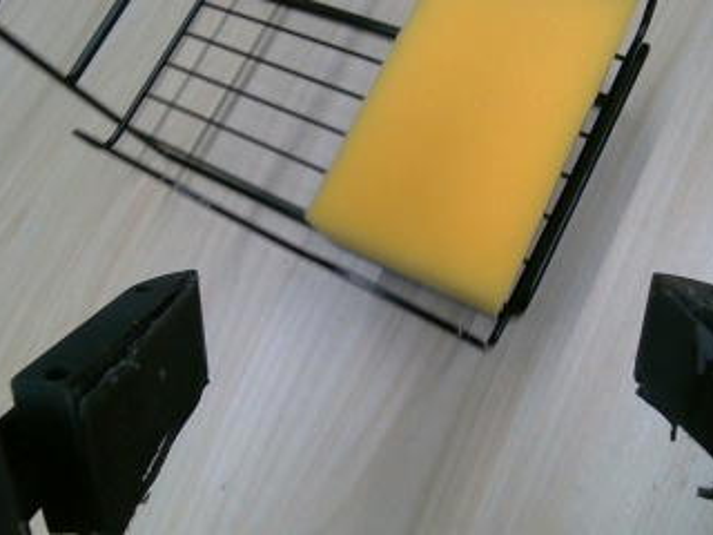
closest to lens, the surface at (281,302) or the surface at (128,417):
The surface at (128,417).
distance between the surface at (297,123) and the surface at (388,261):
0.122 m.
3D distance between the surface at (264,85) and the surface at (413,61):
0.116 m.
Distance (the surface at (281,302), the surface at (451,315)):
0.078 m.
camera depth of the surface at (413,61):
0.166 m.
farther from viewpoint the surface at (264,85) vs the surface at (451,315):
The surface at (264,85).
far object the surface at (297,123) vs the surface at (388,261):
The surface at (297,123).
